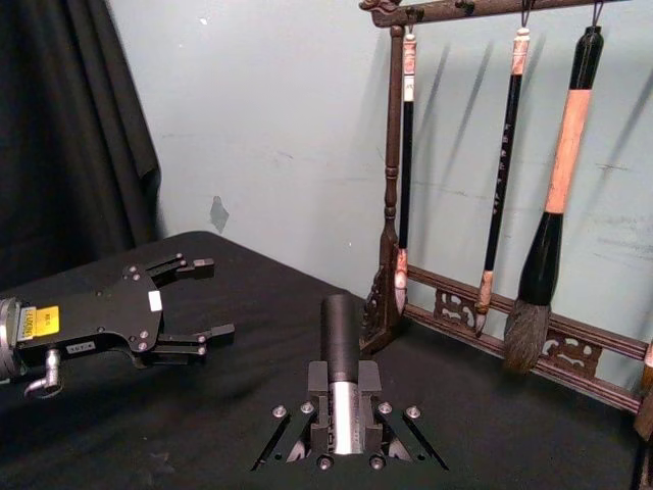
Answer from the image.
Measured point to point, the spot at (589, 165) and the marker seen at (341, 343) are two hundred seventy-nine millimetres apart.
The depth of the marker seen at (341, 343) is one hundred sixty-three millimetres.
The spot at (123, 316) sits three hundred seven millimetres from the camera.
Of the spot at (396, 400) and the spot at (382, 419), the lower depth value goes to the spot at (382, 419).
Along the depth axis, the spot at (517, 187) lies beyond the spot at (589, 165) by forty-nine millimetres.
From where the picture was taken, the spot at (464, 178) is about four hundred two millimetres away.
